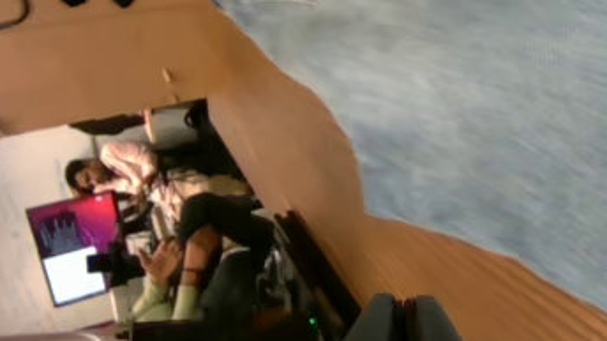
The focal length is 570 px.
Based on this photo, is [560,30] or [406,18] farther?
[406,18]

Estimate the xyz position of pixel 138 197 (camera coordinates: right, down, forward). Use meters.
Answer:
(-0.870, 0.133, 3.322)

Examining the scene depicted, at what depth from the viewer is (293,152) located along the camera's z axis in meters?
0.54

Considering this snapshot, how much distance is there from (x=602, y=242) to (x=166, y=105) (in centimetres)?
79.8

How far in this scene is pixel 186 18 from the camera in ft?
2.87

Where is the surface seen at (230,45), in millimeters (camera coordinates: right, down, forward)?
(-85, -151, 698)

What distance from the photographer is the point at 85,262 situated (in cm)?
278.1

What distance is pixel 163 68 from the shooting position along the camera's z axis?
2.930ft

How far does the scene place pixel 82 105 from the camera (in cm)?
87.7

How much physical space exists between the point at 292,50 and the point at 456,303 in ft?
0.62

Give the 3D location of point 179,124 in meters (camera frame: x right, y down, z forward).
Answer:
(-0.734, -0.288, 3.646)

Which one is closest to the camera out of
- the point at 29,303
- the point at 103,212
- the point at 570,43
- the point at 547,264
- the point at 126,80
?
the point at 570,43

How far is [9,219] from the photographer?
3.91m

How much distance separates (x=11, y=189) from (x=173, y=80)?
11.182ft

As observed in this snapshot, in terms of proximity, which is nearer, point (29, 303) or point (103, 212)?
point (103, 212)

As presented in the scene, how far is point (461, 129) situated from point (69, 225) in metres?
2.78

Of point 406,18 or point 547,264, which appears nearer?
point 547,264

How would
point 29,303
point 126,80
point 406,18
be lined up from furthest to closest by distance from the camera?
point 29,303 > point 126,80 > point 406,18

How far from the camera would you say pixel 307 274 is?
1.624 ft

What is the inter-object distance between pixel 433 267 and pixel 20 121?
71.1 cm

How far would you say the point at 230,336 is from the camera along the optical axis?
0.43 m

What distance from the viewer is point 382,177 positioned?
31.3 centimetres

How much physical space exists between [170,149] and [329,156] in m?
3.47
